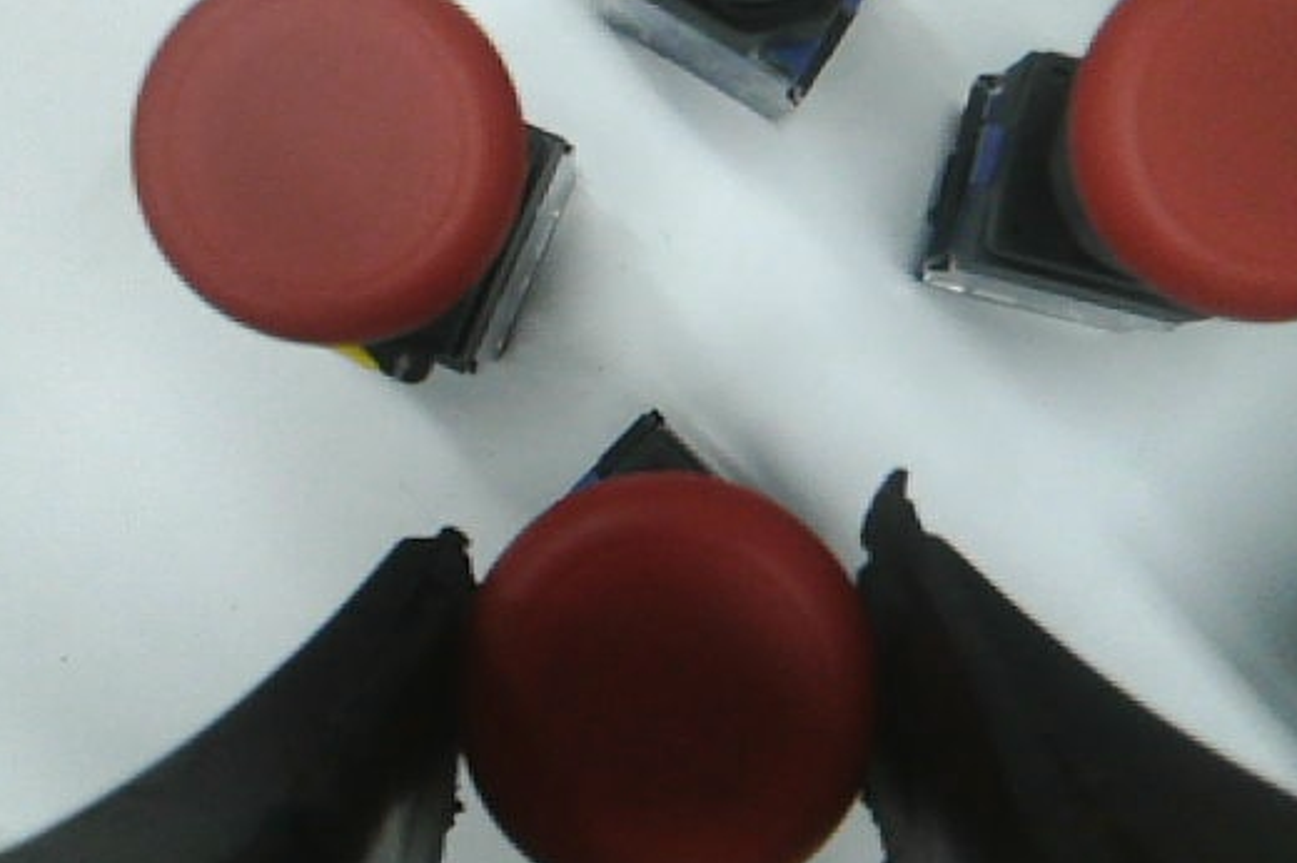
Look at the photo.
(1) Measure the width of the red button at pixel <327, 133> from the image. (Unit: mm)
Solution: 38 millimeters
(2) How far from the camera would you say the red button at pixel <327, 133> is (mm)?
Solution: 119 millimeters
